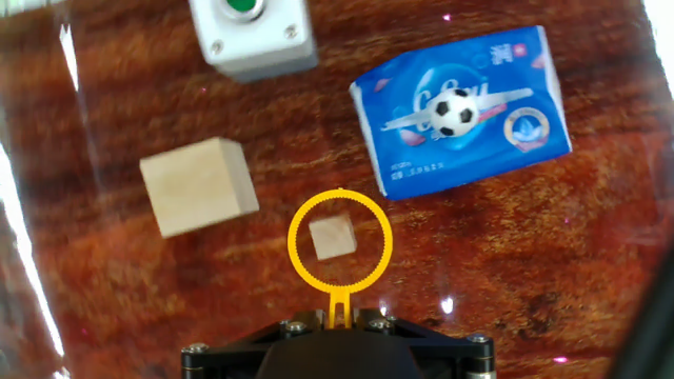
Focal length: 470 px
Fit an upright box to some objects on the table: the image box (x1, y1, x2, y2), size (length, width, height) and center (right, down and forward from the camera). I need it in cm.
1. blue tissue pack: [350, 26, 572, 200]; [14.5, 10.3, 5.7]; [9.2, -5.7, 36.6] cm
2. small wooden cube: [140, 138, 259, 238]; [6.6, 6.0, 6.0]; [-10.3, -0.2, 37.9] cm

